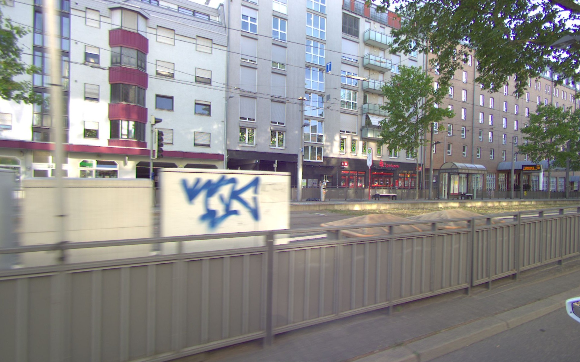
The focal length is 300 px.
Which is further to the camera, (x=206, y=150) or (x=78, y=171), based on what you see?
(x=206, y=150)

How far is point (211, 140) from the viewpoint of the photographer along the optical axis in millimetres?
27462

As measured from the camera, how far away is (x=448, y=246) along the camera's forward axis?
3.67m

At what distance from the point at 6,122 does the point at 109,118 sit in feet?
20.0

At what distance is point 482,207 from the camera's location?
20161mm

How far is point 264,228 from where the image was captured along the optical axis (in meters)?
2.71

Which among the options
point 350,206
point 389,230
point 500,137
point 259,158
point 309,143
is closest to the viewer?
point 389,230

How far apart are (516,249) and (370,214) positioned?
10.6 meters

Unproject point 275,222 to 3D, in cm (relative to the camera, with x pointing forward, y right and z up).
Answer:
(274, -15, -35)

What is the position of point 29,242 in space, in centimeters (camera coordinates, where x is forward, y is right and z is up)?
(195, -172, -37)

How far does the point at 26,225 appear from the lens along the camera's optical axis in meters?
1.94

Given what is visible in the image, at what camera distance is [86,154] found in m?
22.8

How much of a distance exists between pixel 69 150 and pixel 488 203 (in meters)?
31.9

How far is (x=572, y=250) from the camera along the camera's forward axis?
537 cm

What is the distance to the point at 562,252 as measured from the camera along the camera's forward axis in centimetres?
517

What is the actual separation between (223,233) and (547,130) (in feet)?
138

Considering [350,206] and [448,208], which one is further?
[448,208]

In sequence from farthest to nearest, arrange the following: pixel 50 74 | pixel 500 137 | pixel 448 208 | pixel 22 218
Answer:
pixel 500 137 > pixel 448 208 > pixel 22 218 > pixel 50 74

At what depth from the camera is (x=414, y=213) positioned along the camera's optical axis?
15638mm

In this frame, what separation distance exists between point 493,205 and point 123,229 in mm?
25993

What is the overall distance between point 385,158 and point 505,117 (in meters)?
31.0

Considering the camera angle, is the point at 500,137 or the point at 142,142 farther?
the point at 500,137

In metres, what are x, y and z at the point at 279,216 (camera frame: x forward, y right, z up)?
(2.77, -0.12, -0.30)
